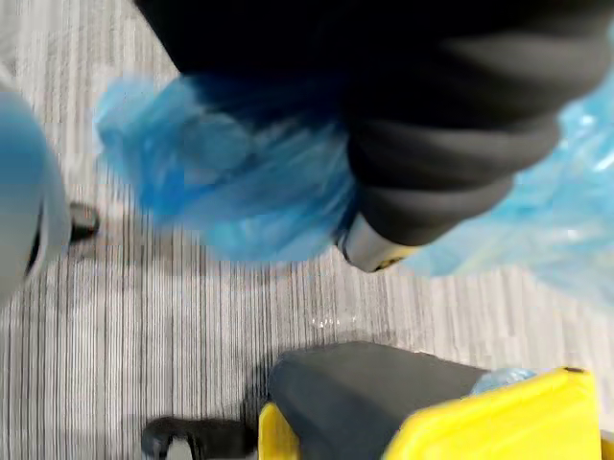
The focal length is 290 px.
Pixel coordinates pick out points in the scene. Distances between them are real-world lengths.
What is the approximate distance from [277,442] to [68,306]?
39.8cm

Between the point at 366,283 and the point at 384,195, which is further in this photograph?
the point at 366,283

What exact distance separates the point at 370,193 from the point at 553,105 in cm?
3.6

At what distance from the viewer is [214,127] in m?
0.080

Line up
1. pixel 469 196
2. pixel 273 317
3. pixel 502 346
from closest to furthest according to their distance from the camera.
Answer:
pixel 469 196
pixel 273 317
pixel 502 346

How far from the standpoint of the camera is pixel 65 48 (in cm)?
46.0

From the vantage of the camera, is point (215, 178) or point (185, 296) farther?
point (185, 296)

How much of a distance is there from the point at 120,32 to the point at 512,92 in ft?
2.210

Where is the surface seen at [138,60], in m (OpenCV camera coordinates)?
(-0.310, -0.313, 0.508)

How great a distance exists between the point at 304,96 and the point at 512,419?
0.329m

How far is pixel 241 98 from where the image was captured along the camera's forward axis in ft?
0.222

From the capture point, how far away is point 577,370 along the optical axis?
341 millimetres

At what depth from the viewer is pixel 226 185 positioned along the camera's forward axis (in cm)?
9.8

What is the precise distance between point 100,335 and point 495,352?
1017 mm

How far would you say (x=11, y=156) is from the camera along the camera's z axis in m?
0.153

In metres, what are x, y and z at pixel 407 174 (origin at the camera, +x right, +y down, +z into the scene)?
(0.019, -0.013, 0.061)

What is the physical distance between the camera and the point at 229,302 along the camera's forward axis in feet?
1.766

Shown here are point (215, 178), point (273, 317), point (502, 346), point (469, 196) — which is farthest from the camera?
point (502, 346)

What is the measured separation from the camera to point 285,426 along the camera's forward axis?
505mm

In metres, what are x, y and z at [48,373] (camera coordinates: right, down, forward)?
(-0.387, 0.194, 0.418)

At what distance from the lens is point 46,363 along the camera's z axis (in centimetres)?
41.7

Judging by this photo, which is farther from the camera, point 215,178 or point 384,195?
point 215,178

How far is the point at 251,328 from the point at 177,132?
0.513m
